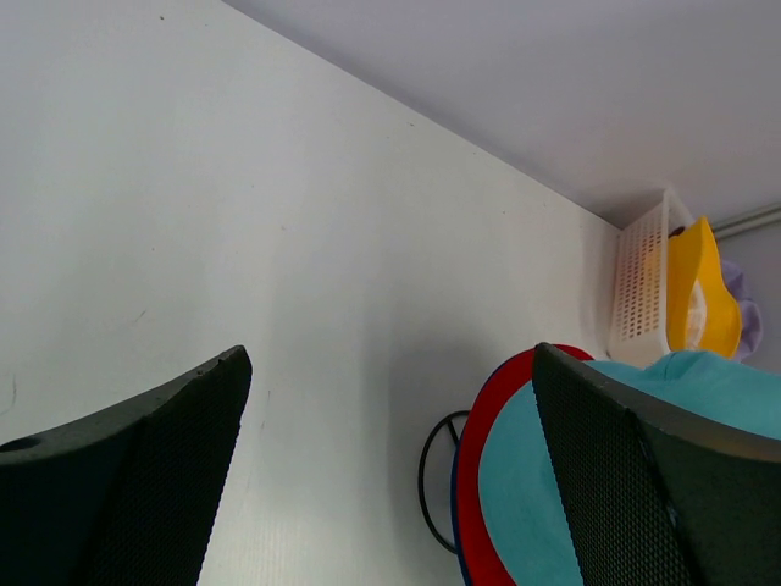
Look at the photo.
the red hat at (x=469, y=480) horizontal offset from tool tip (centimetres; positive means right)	5.8
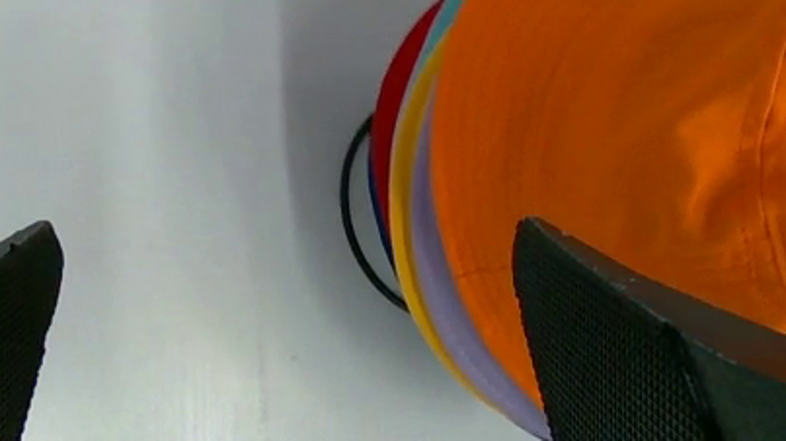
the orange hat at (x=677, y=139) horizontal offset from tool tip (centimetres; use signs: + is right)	12.0
